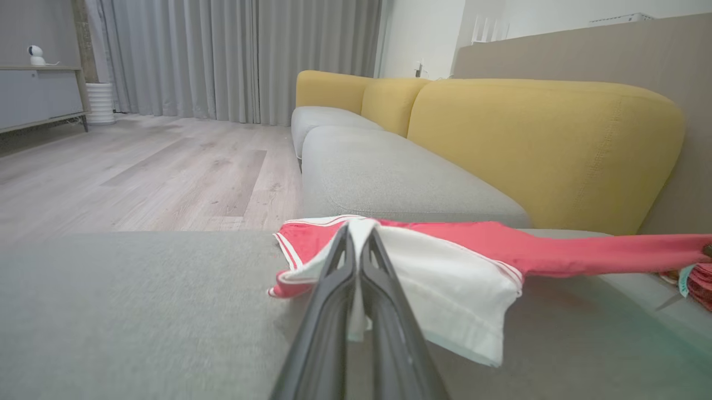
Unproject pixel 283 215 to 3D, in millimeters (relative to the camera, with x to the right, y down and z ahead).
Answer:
(-329, 15, 1244)

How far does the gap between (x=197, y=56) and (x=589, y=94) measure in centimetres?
366.6

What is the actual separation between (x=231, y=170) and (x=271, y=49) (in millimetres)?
2172

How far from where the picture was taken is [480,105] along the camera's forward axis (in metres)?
1.010

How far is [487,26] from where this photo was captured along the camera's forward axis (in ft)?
5.373

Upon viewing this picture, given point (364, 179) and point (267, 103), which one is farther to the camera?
point (267, 103)

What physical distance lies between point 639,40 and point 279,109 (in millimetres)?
3324

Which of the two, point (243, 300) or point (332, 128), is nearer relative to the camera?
point (243, 300)

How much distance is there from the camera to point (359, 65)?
340.0 cm

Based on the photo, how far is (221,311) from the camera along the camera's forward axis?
0.237 metres

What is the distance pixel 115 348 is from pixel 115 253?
0.513 feet

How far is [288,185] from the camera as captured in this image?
157.4cm

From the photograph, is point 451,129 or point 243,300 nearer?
point 243,300

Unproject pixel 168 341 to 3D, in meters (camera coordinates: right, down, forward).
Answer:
(-0.145, 0.101, 0.205)

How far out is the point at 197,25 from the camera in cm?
288.8

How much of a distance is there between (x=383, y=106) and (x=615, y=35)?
4.501 feet

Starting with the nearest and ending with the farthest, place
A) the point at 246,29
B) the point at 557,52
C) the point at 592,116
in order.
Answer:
the point at 592,116, the point at 557,52, the point at 246,29

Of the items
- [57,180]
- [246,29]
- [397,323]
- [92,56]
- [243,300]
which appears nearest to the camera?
[397,323]

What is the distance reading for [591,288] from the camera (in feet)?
1.077

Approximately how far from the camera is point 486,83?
105.0cm

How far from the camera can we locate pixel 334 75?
2.686 metres

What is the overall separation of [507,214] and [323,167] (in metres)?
0.522

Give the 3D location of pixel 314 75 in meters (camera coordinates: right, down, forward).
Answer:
(-0.412, -1.349, 2.662)
